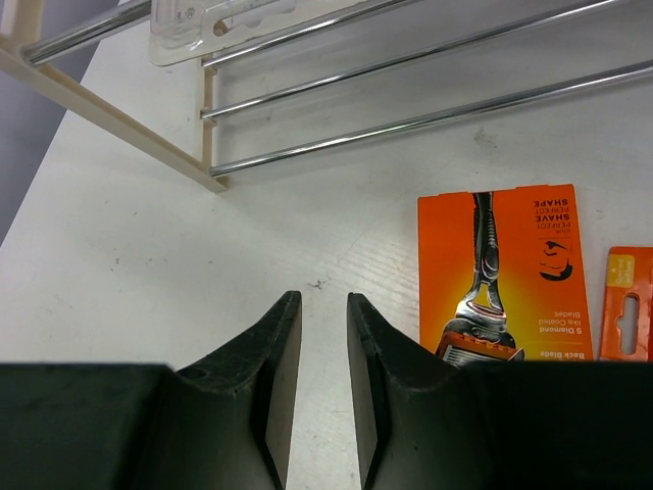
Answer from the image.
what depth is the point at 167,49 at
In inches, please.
6.5 in.
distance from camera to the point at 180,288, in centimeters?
Its depth is about 37.1 cm.
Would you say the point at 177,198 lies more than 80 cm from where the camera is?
no
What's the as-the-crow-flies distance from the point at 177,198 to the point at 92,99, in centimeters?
About 16.0 cm.
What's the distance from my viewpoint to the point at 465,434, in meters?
0.032 m, roughly.
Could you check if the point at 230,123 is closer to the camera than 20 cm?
no
